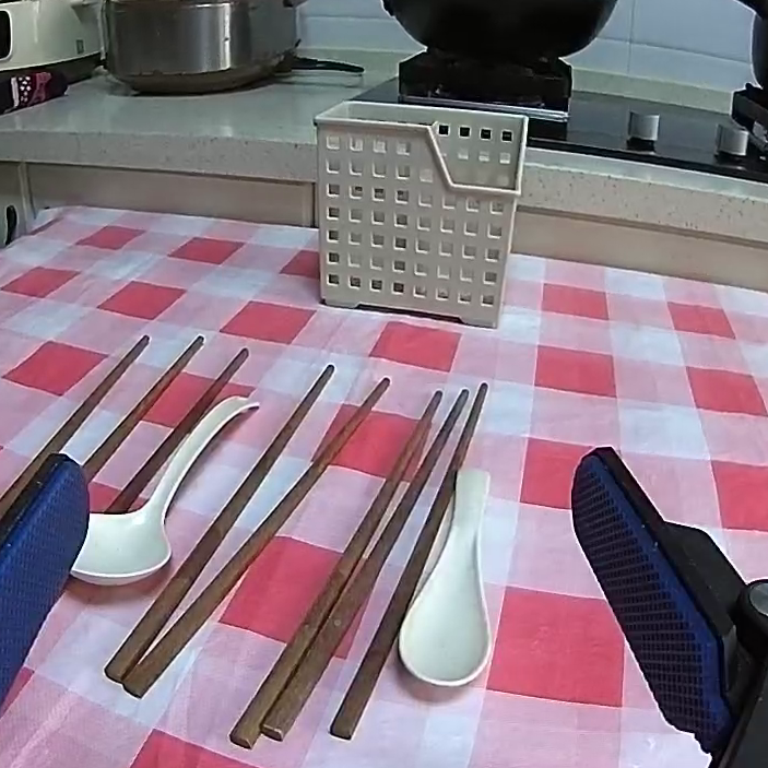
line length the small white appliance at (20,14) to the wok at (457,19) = 711 millimetres
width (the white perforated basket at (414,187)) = 144 millimetres
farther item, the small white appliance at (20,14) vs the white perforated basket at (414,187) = The small white appliance
